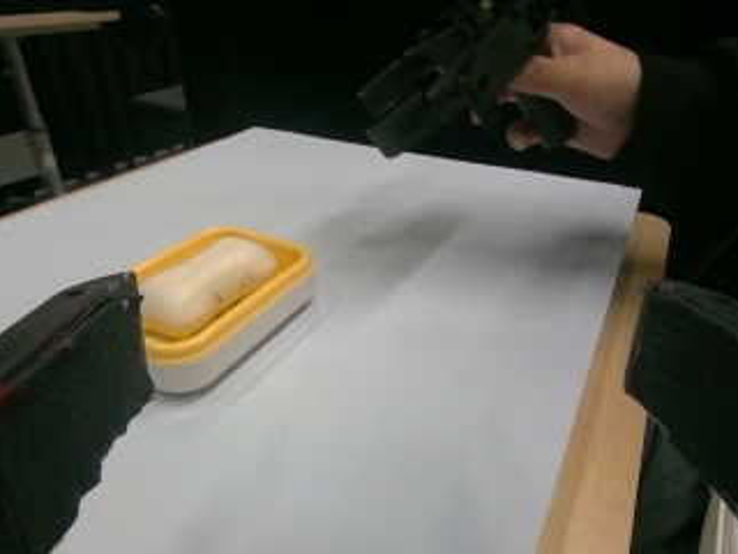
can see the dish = true
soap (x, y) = <201, 278>
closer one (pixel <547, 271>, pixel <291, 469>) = pixel <291, 469>
